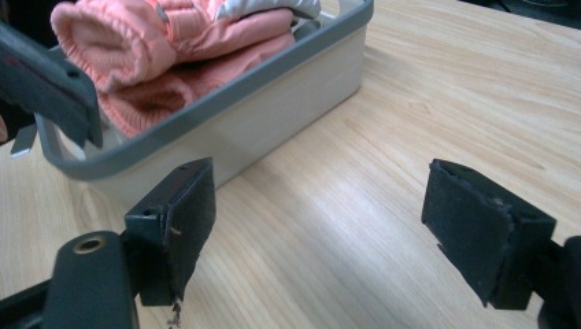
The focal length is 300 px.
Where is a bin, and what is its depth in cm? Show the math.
Pixel: (274, 103)
Edges: (68, 175), (362, 60)
Size in the image = sqrt((362 - 68)**2 + (175 - 60)**2) = 316 px
Real size ~ 23.8 cm
Depth = focal length * real size / size in the image = 300 * 23.8 / 316 = 22.6 cm
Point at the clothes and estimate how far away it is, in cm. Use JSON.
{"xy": [170, 47], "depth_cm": 19.0}
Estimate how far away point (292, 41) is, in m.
0.26
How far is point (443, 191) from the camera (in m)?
0.08
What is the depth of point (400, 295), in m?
0.18
